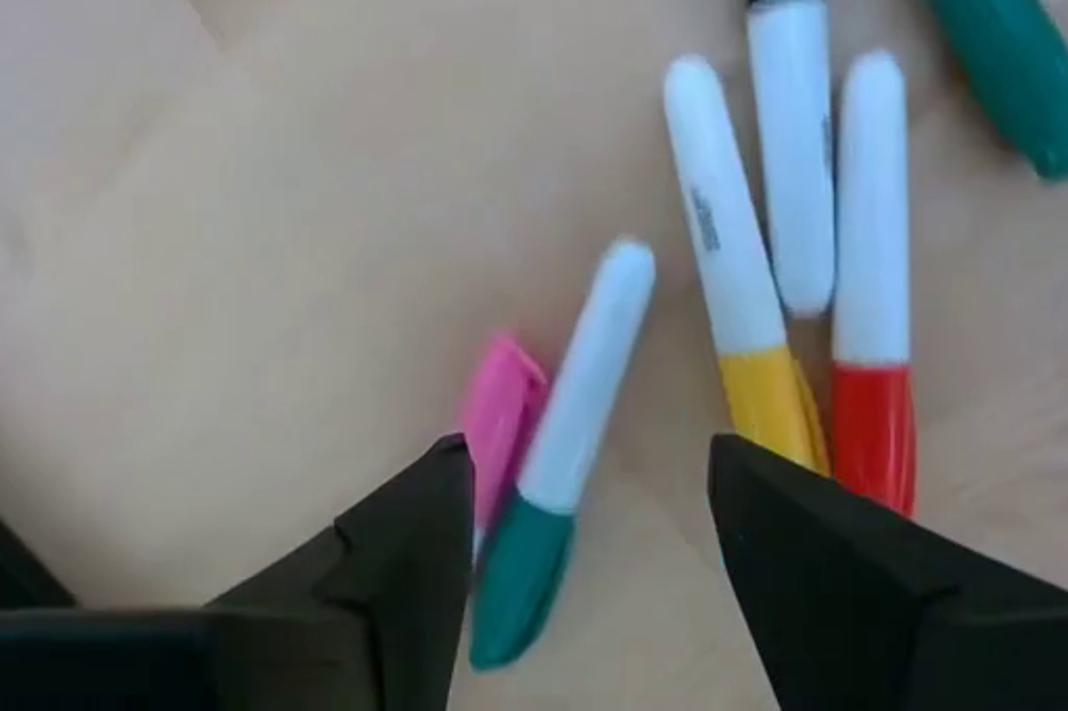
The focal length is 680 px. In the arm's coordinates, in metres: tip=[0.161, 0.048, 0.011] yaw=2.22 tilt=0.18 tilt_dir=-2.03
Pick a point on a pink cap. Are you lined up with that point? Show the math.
Pink cap: at (506, 390)
Going straight down, the gripper lands at: (585, 426)
Gap right in the image ≈ -0.016 m
Gap up in the image ≈ 0.006 m
Image right, in the arm's axes = (cos(yaw), sin(yaw)) = (cos(2.22), sin(2.22)) = (-0.605, 0.797)
Image up, in the arm's axes = (-sin(yaw), cos(yaw)) = (-0.797, -0.605)
Move = gap right × image right + gap up × image up = -0.016 × (-0.605, 0.797) + 0.006 × (-0.797, -0.605) = (0.005, -0.016) m
New position = tip + move = (0.161, 0.048) + (0.005, -0.016) = (0.166, 0.032) m
Length of the move = √(0.005² + (-0.016)²) = 0.017 m
Lined up (within 0.02 m)? 0.017 < 0.02, so yes
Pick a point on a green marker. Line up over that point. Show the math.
Green marker: at (1004, 34)
Going straight down, the gripper lands at: (585, 426)
Gap right in the image ≈ 0.066 m
Gap up in the image ≈ 0.068 m
Image right, in the arm's axes = (cos(yaw), sin(yaw)) = (cos(2.22), sin(2.22)) = (-0.605, 0.797)
Image up, in the arm's axes = (-sin(yaw), cos(yaw)) = (-0.797, -0.605)
Move = gap right × image right + gap up × image up = 0.066 × (-0.605, 0.797) + 0.068 × (-0.797, -0.605) = (-0.094, 0.011) m
New position = tip + move = (0.161, 0.048) + (-0.094, 0.011) = (0.067, 0.059) m
Length of the move = √((-0.094)² + 0.011²) = 0.095 m
Lined up to begin with (within 0.02 m)? 0.095 ≥ 0.02, so no
